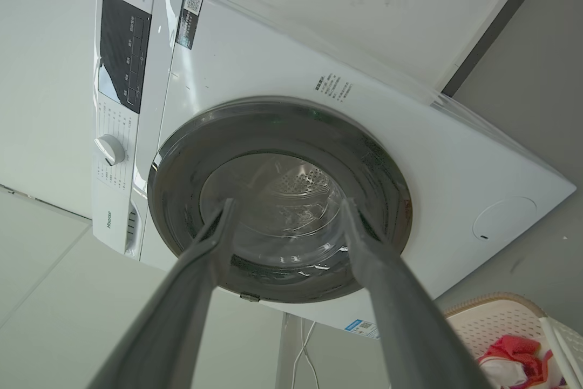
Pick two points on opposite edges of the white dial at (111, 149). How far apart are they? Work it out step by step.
Real size ≈ 5.2 cm
Opposite edges: (104, 135), (117, 162)
Size in the image = √((117 − 104)² + (162 − 135)²) = 30 px
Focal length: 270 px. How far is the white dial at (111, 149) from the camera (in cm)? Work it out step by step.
Depth = focal length × real size ÷ size in the image = 270 × 5.2 ÷ 30 = 46.8 cm
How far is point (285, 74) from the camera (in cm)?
37.9
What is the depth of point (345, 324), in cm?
73.7
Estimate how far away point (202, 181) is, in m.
0.489
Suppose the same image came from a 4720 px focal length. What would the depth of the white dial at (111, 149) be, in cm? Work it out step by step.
Depth = focal length × real size ÷ size in the image = 4720 × 5.2 ÷ 30 = 818.1 cm
